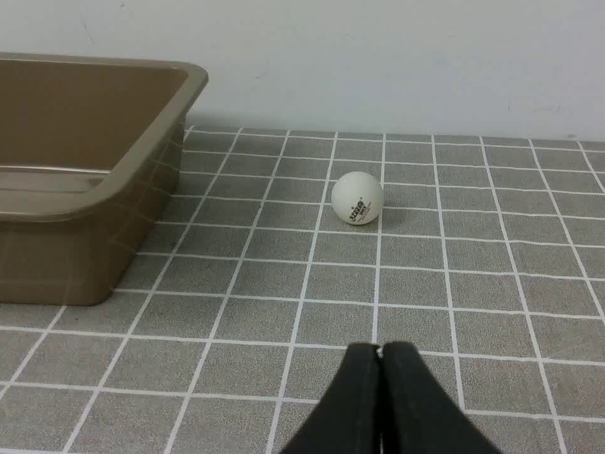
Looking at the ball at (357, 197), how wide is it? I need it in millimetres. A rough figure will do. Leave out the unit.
43
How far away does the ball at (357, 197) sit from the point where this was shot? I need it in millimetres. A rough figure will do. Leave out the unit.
438
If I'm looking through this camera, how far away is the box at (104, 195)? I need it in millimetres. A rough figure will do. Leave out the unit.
303
